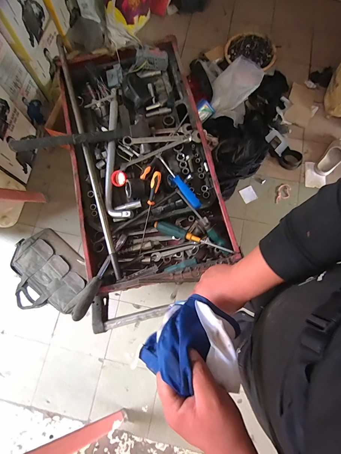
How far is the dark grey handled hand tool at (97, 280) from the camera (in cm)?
60.0
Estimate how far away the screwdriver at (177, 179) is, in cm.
65.3
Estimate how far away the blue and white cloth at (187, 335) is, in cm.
38.6
